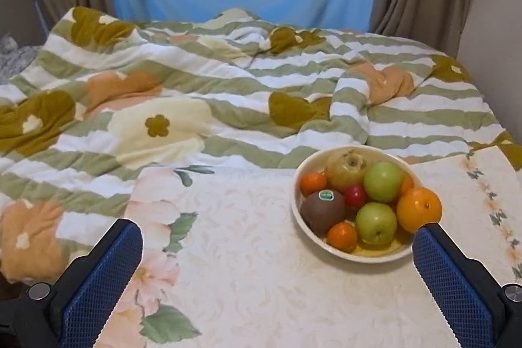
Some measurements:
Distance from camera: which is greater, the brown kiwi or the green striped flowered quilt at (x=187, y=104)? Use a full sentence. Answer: Seen from the camera, of the brown kiwi and the green striped flowered quilt the further one is the green striped flowered quilt.
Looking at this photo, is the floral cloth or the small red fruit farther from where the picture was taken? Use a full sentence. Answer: Depth comparison of the floral cloth and the small red fruit: the farther is the small red fruit.
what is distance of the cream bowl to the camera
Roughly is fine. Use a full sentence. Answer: Seen from the camera, the cream bowl lies at a depth of 14 in.
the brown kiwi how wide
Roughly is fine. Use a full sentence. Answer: The width across the brown kiwi works out to 2 in.
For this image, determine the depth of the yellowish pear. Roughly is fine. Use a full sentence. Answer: As far as I can tell, the yellowish pear is 17 in from the camera.
